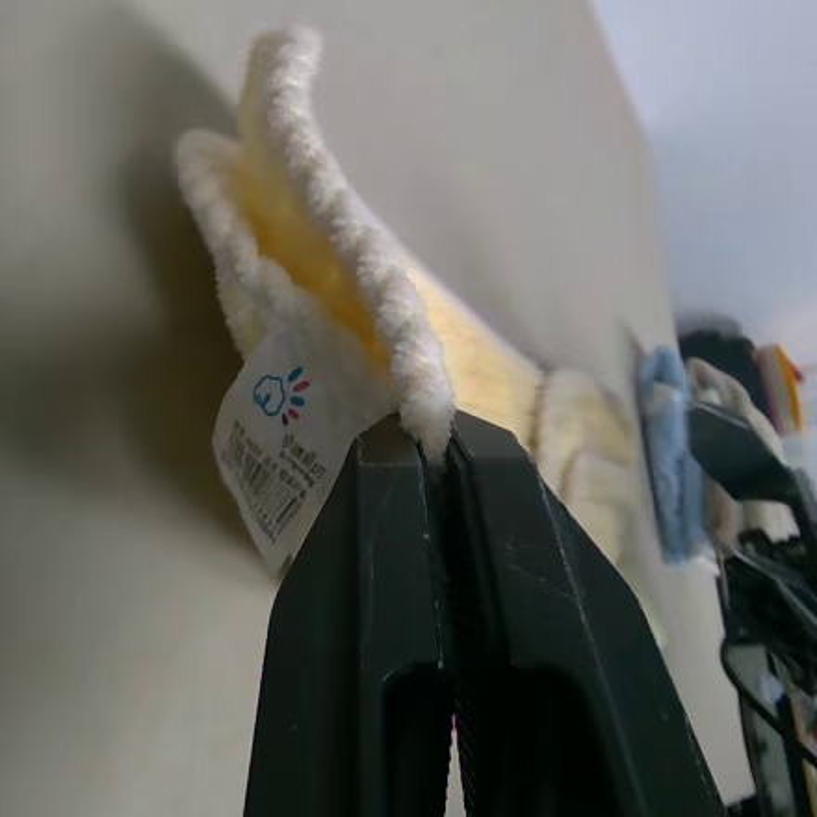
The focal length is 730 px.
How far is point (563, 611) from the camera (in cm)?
6.2
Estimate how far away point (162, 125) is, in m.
0.146
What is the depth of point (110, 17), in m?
0.141
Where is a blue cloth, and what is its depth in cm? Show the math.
Pixel: (663, 385)
Edge pixels: (657, 348), (687, 559)
Size in pixels = sqrt((687 - 657)**2 + (559 - 348)**2) = 213 px
Physical size ~ 16.6 cm
Depth = focal length * physical size / size in pixels = 730 * 16.6 / 213 = 56.9 cm
